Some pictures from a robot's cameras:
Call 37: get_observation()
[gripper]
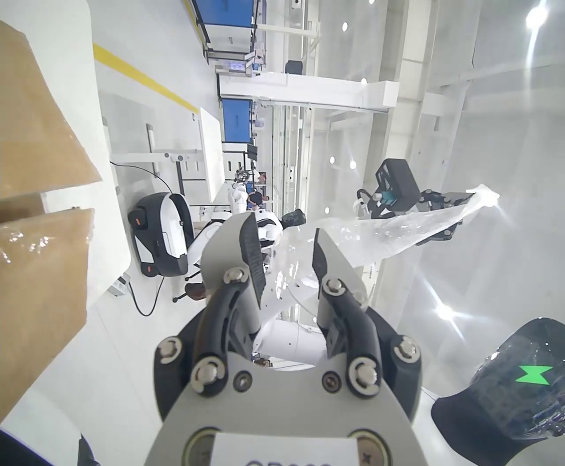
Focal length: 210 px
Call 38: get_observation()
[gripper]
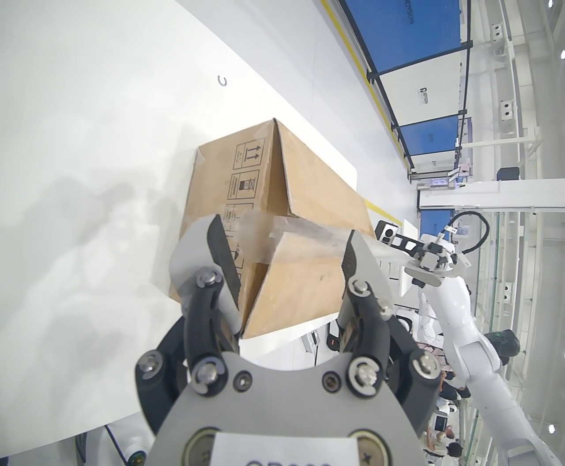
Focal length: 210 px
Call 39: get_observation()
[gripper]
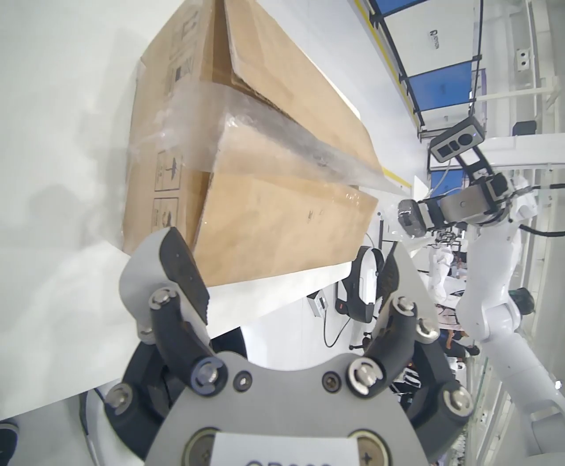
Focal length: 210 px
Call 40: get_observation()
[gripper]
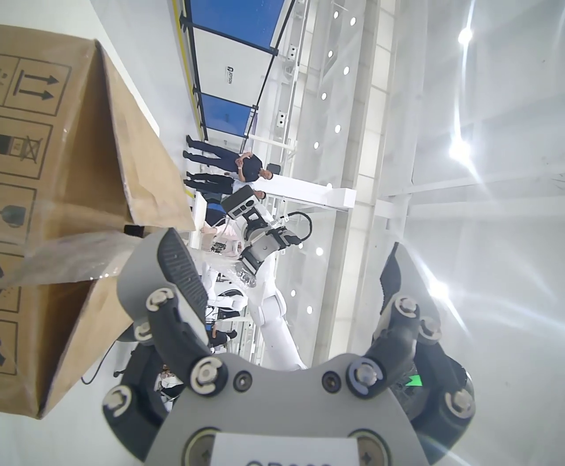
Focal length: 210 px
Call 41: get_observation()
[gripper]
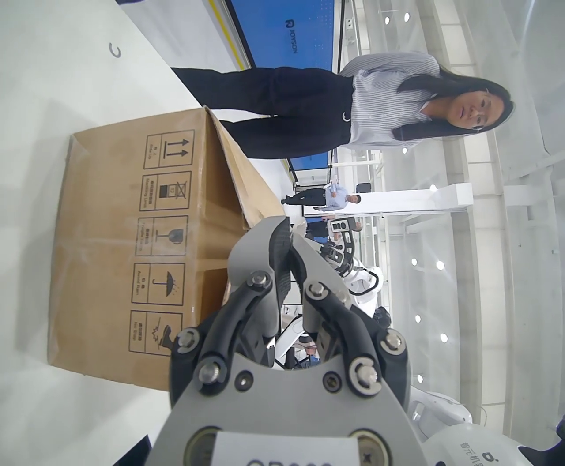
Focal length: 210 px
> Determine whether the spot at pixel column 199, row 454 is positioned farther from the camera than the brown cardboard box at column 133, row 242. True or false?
false
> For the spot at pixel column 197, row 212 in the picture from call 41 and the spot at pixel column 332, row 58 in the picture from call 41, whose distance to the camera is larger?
The spot at pixel column 332, row 58 in the picture from call 41, it's more distant.
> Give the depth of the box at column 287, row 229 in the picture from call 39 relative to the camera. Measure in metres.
About 0.21m.
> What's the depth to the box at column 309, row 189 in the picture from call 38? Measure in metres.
Roughly 0.24m.
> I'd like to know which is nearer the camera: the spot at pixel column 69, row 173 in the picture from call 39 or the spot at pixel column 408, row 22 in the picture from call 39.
That would be the spot at pixel column 69, row 173 in the picture from call 39.
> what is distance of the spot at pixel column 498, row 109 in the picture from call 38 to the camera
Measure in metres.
Maybe 4.20m.
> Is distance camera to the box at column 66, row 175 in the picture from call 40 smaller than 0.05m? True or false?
false
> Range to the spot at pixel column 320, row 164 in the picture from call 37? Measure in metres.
Roughly 7.32m.
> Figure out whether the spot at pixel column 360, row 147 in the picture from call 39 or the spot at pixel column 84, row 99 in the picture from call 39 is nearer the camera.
The spot at pixel column 84, row 99 in the picture from call 39 is closer to the camera.
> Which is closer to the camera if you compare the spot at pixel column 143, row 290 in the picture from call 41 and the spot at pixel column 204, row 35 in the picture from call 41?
Pretty sure it's the spot at pixel column 143, row 290 in the picture from call 41.
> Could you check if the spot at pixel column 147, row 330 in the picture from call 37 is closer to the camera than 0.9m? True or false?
false
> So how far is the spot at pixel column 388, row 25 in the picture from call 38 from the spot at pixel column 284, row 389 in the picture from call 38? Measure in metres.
~3.01m
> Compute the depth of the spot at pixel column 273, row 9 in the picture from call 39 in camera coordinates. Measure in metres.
Estimated at 1.15m.
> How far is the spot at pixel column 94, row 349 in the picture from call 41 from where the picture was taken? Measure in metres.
0.16m.
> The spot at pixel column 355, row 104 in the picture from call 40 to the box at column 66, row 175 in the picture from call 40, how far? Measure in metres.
My estimate is 6.49m.
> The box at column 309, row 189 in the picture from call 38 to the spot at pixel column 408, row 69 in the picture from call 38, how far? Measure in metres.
Somewhere around 3.26m.
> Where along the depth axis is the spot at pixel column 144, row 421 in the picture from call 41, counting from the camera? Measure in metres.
Approximately 0.28m.
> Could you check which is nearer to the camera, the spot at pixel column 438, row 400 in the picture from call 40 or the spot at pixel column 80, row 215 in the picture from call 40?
The spot at pixel column 438, row 400 in the picture from call 40 sits closer.
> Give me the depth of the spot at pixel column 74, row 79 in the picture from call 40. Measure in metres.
Somewhere near 0.11m.
